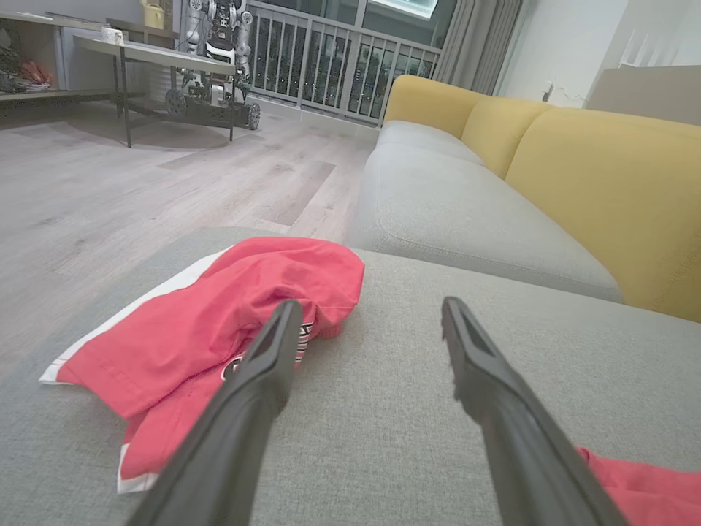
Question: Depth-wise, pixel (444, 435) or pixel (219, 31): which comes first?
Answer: pixel (444, 435)

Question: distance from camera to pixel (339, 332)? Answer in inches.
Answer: 12.4

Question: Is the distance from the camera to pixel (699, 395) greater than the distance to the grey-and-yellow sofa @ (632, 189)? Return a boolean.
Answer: false

